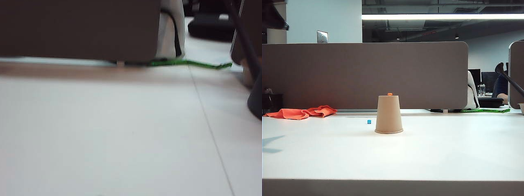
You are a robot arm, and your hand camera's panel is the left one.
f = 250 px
### Camera-wise, pixel <35, 182> or pixel <206, 144>, which is closer?
A. pixel <35, 182> B. pixel <206, 144>
A. pixel <35, 182>

### depth of pixel <91, 36>
A. 0.67 meters B. 0.33 meters C. 2.77 meters D. 1.36 meters
A. 0.67 meters

### Find the distance between pixel <206, 144> and pixel <91, 54>.
A. 0.96 meters B. 0.63 meters C. 0.41 meters D. 0.27 meters
C. 0.41 meters

### How far apart are pixel <14, 164> and pixel <35, 182> in real space, point to point?
A. 0.06 meters B. 0.34 meters C. 0.19 meters D. 0.10 meters
A. 0.06 meters

### What depth would a depth sensor at the camera report for pixel <91, 54>?
A. 0.48 meters B. 1.00 meters C. 0.70 meters D. 1.45 meters
C. 0.70 meters

